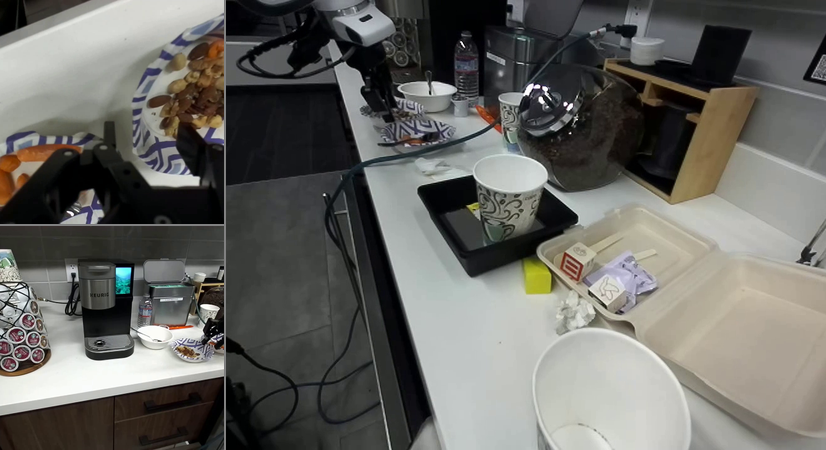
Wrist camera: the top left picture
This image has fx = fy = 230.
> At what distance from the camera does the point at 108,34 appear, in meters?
0.170 meters
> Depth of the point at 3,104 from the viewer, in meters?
0.170 meters
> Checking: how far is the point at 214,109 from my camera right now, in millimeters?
207 millimeters
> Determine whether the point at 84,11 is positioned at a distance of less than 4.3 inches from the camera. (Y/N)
N
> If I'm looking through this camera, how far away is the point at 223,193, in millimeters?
84 millimeters
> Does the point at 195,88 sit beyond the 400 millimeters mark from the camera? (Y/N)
N
